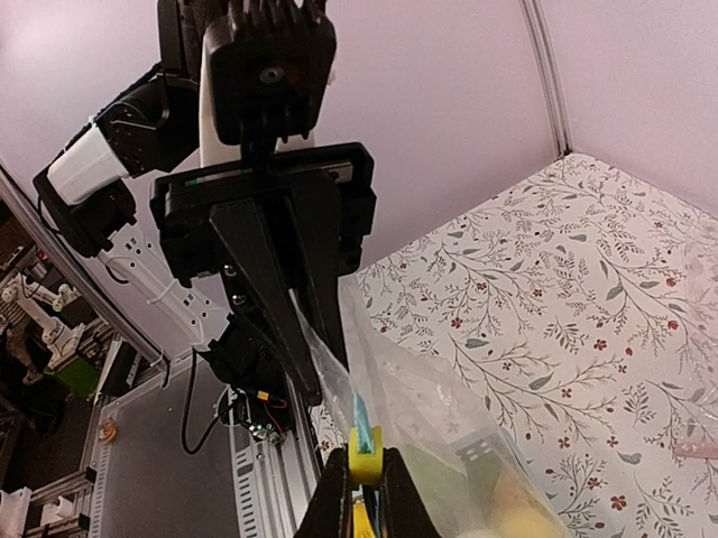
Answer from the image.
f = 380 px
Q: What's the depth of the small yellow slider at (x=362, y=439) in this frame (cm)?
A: 9.0
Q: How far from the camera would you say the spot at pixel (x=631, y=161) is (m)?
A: 0.596
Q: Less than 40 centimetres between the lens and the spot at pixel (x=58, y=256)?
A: no
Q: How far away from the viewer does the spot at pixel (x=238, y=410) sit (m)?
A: 0.553
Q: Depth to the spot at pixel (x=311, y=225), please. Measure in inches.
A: 5.7
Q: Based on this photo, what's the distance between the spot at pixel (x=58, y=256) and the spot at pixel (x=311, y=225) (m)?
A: 0.679
